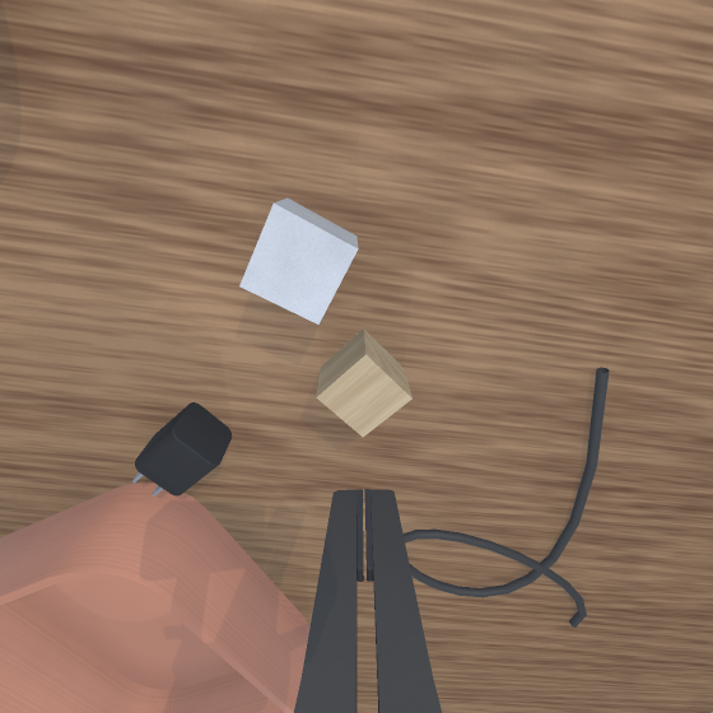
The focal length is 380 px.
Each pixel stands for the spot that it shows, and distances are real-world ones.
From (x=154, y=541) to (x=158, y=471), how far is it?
0.045 meters

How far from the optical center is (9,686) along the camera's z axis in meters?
0.252

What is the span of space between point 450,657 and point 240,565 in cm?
20.6

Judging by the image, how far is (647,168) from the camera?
16.4 cm

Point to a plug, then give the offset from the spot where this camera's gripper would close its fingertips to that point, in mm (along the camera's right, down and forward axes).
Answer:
[183,450], offset (-86, 4, 72)

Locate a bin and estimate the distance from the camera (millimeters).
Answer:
(130,632), 294 millimeters

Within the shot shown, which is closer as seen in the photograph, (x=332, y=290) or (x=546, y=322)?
(x=332, y=290)

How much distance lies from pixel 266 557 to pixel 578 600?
230mm

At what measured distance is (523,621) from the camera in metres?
0.301

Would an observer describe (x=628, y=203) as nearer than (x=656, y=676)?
Yes

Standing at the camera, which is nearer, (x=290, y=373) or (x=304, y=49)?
(x=304, y=49)

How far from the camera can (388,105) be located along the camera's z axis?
152mm

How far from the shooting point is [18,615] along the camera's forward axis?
272 millimetres

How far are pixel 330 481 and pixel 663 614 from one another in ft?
0.961

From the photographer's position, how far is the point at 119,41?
0.467 feet

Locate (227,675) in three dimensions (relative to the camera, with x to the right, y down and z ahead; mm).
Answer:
(-109, 268, 321)

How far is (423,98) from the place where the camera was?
0.497 ft

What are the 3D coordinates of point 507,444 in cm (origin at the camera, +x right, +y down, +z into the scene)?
(8.9, 5.2, 22.6)

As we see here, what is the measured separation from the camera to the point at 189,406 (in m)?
0.202

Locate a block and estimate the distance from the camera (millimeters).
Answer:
(363, 383), 171 millimeters
